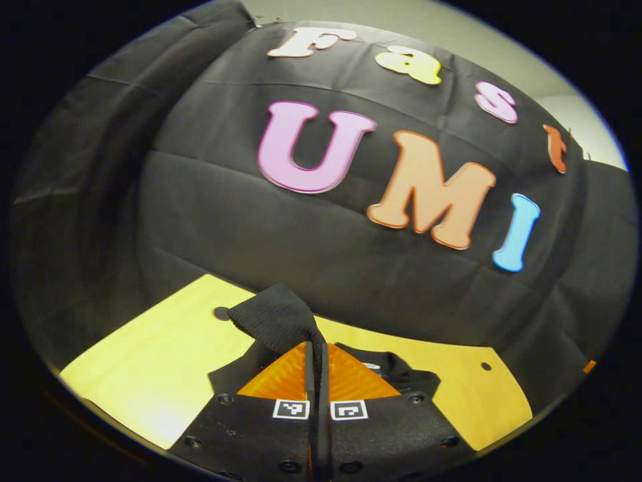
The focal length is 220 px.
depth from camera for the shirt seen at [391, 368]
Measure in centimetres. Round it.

~37 cm.

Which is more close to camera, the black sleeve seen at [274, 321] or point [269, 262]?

The black sleeve seen at [274, 321].

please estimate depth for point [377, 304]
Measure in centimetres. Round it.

~59 cm.

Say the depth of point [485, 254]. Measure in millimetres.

~527 mm.

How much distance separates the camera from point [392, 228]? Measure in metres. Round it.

~0.55 m.

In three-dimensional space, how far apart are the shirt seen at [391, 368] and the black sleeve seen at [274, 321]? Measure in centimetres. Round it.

~39 cm.

